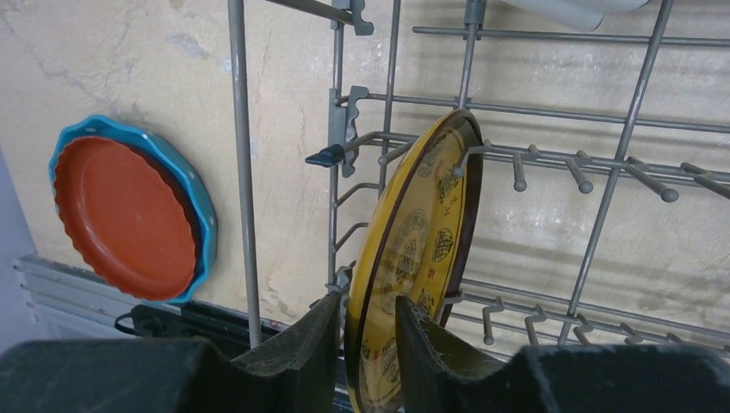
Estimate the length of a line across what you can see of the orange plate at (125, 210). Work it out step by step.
True size ≈ 17.4 cm
Edge pixels: (64, 148), (188, 283)
Size in pixels = √((188 − 64)² + (283 − 148)²) = 183 px
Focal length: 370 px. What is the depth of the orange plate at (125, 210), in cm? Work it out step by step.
Distance from the camera = focal length × true size ÷ size in pixels = 370 × 17.4 ÷ 183 = 35.2 cm
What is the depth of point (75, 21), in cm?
32.9
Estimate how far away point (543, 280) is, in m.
0.279
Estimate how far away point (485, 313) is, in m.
0.293
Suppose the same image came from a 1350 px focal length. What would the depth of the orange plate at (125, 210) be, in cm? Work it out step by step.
Distance from the camera = focal length × true size ÷ size in pixels = 1350 × 17.4 ÷ 183 = 128.4 cm
